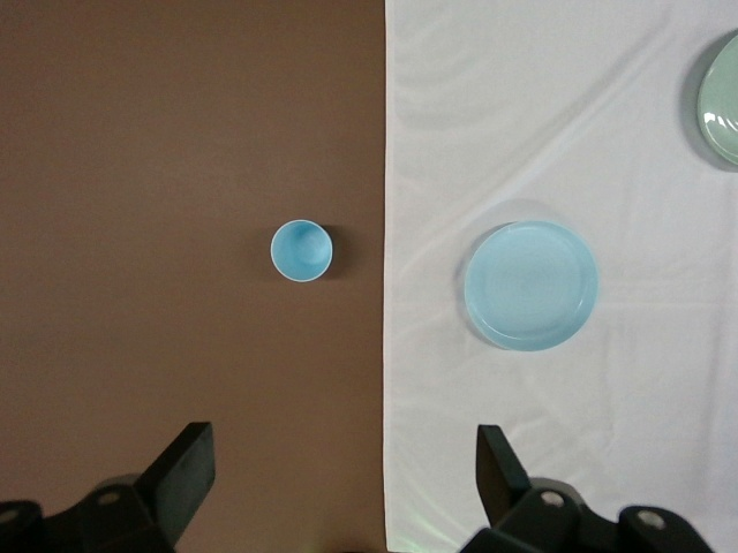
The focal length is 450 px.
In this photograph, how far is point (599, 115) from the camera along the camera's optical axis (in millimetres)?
594

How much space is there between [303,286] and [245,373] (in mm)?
160

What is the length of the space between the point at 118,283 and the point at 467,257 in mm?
504

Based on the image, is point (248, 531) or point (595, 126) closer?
point (595, 126)

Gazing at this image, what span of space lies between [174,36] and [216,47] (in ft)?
0.19

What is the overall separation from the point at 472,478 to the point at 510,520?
25.42 inches

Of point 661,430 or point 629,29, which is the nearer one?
point 629,29

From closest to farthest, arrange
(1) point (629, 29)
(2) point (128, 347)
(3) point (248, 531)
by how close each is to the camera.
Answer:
(1) point (629, 29), (2) point (128, 347), (3) point (248, 531)

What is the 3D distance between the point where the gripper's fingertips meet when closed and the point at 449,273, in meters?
0.49

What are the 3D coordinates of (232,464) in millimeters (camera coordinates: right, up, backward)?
(-216, -282, -684)

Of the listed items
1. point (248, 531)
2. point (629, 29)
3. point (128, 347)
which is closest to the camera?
point (629, 29)

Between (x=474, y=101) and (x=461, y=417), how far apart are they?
1.471 feet

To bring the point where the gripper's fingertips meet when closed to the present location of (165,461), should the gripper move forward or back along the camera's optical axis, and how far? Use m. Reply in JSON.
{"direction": "back", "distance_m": 0.042}

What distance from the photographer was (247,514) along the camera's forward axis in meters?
0.70

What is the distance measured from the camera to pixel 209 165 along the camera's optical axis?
0.62m

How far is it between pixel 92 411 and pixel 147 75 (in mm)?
499

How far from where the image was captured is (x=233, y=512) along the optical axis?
69.7 centimetres

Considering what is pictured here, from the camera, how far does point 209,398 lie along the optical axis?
2.192 ft

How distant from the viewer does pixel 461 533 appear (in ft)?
2.28

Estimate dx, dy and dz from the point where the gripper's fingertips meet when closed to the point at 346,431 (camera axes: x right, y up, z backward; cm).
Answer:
(-2.9, -16.4, -50.7)

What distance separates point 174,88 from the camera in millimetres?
602

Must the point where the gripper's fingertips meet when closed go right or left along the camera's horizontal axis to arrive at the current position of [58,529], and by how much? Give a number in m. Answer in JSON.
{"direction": "left", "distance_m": 0.061}

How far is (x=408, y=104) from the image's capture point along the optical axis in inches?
23.53

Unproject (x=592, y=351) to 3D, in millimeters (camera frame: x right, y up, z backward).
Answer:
(318, -102, -644)

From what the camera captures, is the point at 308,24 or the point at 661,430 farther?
the point at 661,430

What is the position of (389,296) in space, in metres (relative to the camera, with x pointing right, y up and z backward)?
(0.024, -0.022, -0.638)

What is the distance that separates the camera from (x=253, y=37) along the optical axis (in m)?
0.59
